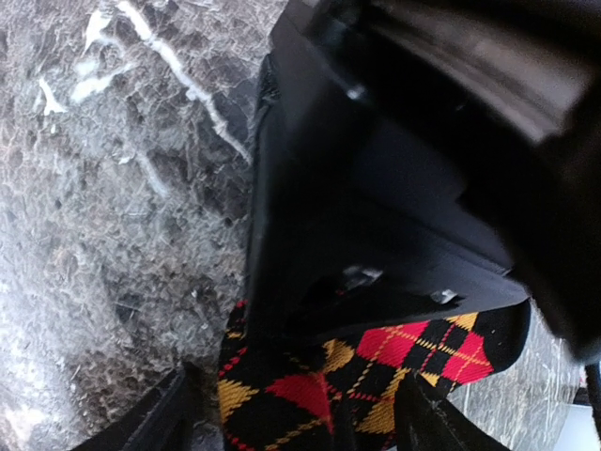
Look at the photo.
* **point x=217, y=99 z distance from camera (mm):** 114
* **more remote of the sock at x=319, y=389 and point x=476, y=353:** point x=476, y=353
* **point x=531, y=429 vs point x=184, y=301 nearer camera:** point x=184, y=301
